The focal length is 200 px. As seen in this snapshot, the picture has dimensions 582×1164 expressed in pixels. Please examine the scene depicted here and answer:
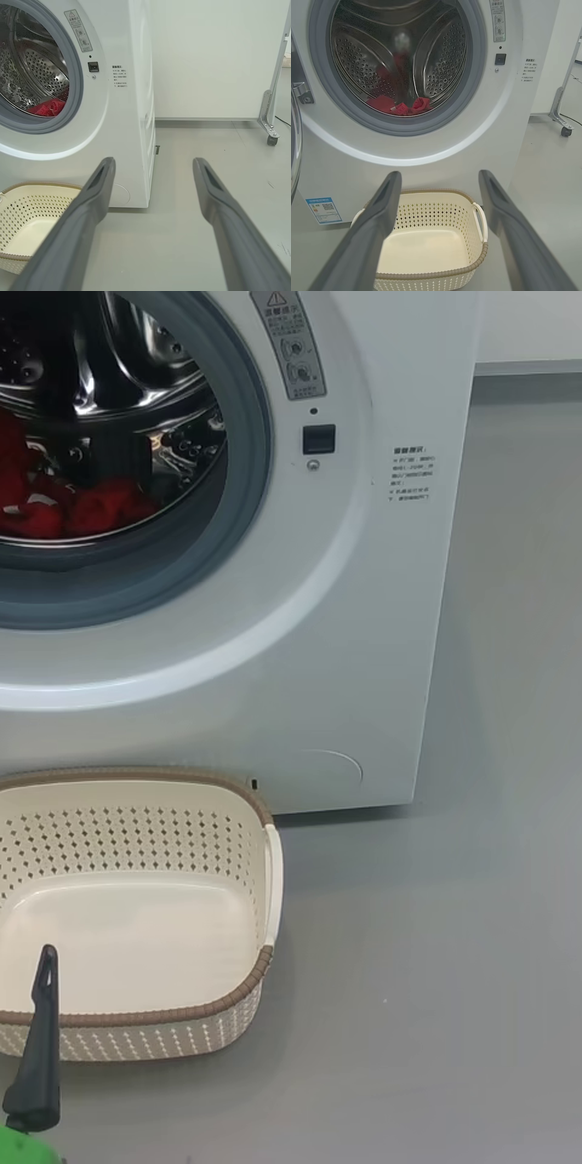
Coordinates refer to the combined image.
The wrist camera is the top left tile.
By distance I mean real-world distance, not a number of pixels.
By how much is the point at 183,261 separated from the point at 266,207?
336mm

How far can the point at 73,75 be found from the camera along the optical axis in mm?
432

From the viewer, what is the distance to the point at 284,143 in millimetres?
929

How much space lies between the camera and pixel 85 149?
0.511 meters

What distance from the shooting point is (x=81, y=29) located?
392 millimetres

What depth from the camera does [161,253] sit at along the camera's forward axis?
500 millimetres

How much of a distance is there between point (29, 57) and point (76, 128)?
0.493 meters

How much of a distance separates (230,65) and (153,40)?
364mm

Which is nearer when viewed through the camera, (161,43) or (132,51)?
(132,51)

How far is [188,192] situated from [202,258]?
0.244 metres

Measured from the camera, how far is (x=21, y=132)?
51.8 cm

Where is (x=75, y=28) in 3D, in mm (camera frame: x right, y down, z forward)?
(-135, -225, 393)

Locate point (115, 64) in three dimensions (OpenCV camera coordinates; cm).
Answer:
(-6.0, -16.0, 40.5)

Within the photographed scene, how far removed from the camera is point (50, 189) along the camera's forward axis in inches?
22.32

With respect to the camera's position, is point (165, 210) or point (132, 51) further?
point (165, 210)

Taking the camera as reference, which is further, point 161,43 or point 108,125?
point 161,43

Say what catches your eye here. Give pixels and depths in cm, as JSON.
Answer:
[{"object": "castor leg", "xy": [270, 134], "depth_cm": 91.6}, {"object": "cream basket", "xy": [17, 223], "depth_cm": 56.5}, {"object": "white washing machine", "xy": [126, 134], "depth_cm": 48.0}]

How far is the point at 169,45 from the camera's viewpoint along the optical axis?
0.904 m
